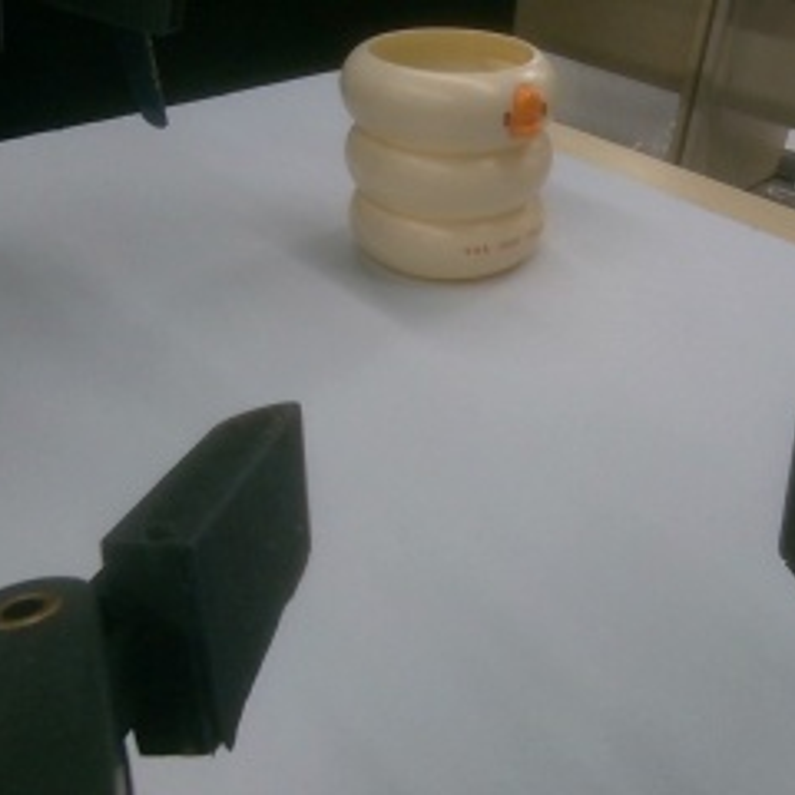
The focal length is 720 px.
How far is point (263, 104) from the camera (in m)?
0.549
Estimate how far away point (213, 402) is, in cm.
28.7
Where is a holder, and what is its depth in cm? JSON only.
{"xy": [445, 154], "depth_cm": 32.2}
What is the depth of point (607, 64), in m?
1.848
